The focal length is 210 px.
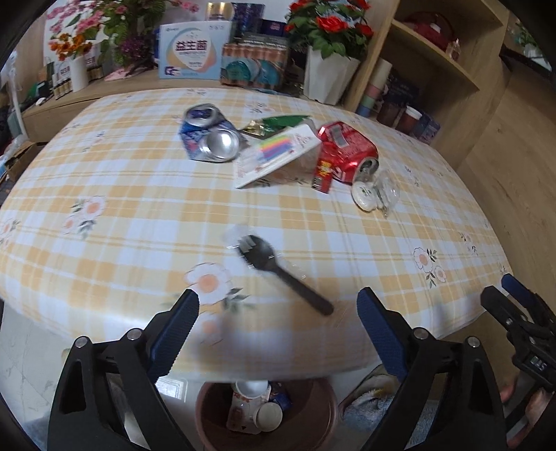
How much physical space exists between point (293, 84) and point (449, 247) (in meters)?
0.75

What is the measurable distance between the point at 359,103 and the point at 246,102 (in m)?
0.40

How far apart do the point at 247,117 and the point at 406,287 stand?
1.248 feet

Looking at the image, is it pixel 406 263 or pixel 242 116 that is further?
pixel 242 116

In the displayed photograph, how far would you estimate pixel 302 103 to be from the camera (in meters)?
0.48

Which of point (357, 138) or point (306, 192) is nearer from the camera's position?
point (306, 192)

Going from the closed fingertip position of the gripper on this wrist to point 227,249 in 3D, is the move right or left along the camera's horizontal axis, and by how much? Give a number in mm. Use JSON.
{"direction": "left", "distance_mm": 45}

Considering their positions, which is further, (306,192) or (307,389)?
(307,389)

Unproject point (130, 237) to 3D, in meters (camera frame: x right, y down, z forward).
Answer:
(-0.143, 0.007, 0.175)

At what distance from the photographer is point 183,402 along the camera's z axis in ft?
1.35

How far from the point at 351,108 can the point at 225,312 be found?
0.68 m

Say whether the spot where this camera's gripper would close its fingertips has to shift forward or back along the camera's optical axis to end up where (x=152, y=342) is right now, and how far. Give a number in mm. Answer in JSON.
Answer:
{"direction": "back", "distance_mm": 68}

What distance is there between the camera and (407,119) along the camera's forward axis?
0.58m

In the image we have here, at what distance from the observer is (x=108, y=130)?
0.903 ft

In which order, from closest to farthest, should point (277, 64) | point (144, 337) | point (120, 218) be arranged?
point (144, 337) → point (120, 218) → point (277, 64)

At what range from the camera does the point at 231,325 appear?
6.03 inches

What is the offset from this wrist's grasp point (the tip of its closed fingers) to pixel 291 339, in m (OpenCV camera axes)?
(0.012, 0.054, 0.026)

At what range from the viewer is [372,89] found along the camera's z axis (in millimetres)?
528

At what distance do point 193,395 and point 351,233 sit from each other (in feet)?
1.96

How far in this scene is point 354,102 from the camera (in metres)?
0.55

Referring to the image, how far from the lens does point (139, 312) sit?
0.456ft

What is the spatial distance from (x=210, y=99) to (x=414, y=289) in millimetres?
516

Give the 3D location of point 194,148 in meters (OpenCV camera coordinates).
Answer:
(-0.112, -0.112, 0.261)

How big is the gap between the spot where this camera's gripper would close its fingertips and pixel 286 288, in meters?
0.06

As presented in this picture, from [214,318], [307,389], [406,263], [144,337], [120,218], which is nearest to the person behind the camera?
[144,337]

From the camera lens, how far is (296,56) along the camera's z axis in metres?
0.62

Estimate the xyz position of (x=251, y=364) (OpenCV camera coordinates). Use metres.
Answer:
(-0.020, 0.105, 0.144)
